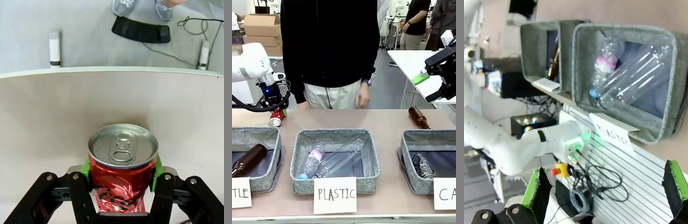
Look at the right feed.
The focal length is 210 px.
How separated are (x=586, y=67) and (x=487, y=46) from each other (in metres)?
1.978

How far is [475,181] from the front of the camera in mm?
3605

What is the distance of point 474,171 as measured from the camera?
3813 mm

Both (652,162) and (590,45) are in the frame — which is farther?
(652,162)

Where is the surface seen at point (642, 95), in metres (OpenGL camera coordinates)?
(0.158, 0.040, -0.498)

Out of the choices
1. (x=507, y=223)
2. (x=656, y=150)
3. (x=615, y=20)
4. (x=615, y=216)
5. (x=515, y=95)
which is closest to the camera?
(x=507, y=223)

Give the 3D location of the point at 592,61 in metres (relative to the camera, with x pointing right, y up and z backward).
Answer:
(0.046, 0.140, -0.585)

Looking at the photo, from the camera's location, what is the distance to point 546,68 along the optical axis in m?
0.854

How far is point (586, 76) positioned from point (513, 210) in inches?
20.15

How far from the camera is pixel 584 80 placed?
0.586m

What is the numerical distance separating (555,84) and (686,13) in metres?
0.459

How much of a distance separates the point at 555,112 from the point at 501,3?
1310 millimetres

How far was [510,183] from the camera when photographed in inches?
97.60

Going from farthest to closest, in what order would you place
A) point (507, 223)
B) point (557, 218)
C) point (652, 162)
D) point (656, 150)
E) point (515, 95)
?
point (515, 95)
point (557, 218)
point (652, 162)
point (656, 150)
point (507, 223)

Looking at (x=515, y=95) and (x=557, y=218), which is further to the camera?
(x=515, y=95)

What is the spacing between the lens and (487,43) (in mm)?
2192

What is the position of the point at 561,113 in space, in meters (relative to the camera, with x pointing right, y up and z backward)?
(-0.069, -0.008, -1.042)

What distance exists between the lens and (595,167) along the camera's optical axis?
0.899 m

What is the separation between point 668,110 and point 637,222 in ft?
1.908

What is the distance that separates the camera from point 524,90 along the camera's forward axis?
1864 millimetres

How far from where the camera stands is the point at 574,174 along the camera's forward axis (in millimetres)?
1003

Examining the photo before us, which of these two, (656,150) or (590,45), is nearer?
(656,150)

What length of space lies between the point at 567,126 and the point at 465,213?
3.197 m
